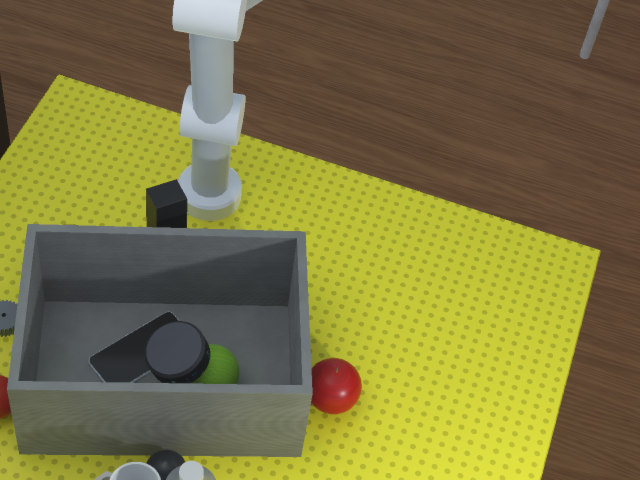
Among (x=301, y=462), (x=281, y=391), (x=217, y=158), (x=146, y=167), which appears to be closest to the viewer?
(x=281, y=391)

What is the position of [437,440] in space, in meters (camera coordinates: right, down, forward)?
(0.164, 0.281, 1.800)

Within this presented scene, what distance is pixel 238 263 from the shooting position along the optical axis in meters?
1.819

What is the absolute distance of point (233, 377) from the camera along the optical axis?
176.1 cm

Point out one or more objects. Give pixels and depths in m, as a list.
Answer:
- can [177,353]: 1.721 m

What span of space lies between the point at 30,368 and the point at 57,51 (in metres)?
1.828

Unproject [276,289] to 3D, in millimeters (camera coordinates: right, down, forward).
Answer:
(-63, 72, 1874)

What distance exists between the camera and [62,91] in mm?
2132

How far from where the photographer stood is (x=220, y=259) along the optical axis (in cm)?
181.0

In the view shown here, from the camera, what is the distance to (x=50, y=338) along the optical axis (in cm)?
183.7

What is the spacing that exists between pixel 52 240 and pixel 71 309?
0.149 meters

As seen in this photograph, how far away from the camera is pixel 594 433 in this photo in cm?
284.5

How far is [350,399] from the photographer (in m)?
1.767

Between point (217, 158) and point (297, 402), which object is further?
point (217, 158)

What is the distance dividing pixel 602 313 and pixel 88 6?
5.258 feet

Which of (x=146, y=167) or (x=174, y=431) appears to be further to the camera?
(x=146, y=167)

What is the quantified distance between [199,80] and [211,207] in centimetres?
27.8

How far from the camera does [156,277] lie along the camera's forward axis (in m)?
1.838
